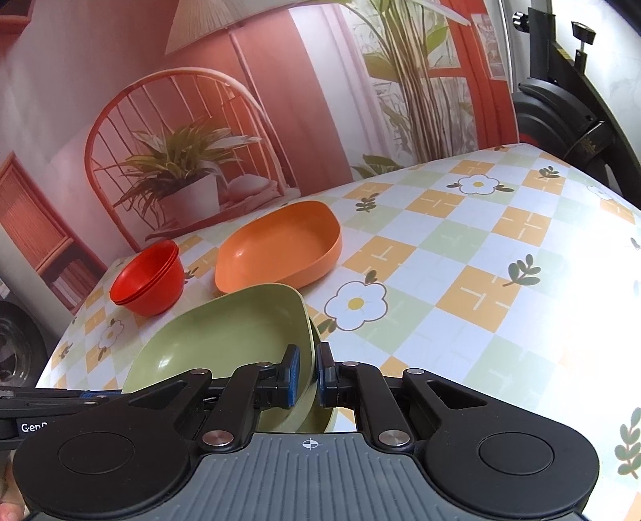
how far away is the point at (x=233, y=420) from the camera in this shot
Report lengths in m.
About 0.063 meters.
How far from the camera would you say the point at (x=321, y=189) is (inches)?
About 23.7 inches.
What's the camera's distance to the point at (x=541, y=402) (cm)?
About 13.6 centimeters.
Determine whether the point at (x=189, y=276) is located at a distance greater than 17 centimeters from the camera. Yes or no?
Yes.
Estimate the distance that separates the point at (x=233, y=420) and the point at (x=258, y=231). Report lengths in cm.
About 34.3 centimeters.
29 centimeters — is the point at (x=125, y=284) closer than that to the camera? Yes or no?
No.
